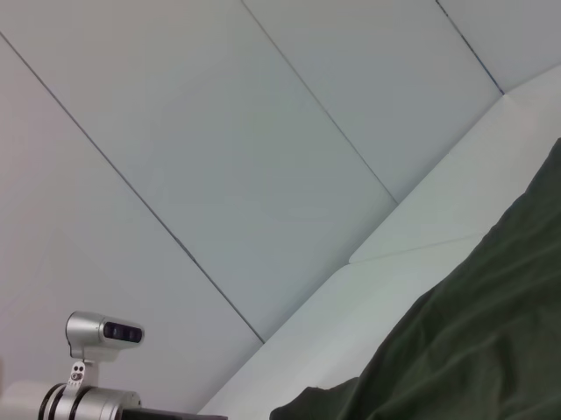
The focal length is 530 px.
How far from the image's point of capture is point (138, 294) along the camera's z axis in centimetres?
85.5

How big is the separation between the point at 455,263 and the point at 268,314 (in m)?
0.40

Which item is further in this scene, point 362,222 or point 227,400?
point 362,222

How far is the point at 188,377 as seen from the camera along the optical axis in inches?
33.83

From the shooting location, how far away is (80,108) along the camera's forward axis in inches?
34.54

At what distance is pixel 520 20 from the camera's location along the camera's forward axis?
1088mm

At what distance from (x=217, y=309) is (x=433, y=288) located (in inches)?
16.90

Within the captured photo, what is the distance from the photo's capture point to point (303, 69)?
1051 millimetres

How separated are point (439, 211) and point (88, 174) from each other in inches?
22.16

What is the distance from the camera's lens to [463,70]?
119.8 cm

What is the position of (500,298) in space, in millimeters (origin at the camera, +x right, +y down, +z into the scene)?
(192, 77, 477)

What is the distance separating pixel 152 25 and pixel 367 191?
507 millimetres

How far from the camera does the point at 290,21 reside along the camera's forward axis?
1053 millimetres

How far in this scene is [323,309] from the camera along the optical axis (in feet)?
2.73

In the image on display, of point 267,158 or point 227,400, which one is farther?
point 267,158

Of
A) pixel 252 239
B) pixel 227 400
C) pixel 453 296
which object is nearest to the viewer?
pixel 453 296

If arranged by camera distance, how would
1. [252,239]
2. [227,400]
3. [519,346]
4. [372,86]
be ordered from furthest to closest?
1. [372,86]
2. [252,239]
3. [227,400]
4. [519,346]

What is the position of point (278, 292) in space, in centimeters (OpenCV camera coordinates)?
(-1.3, 14.3, 94.7)

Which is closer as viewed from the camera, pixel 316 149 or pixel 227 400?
pixel 227 400

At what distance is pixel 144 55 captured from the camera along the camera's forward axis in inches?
36.73

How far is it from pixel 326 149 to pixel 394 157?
0.515ft

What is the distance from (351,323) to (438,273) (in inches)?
5.35

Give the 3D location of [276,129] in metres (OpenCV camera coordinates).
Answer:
(-0.017, -0.158, 1.008)
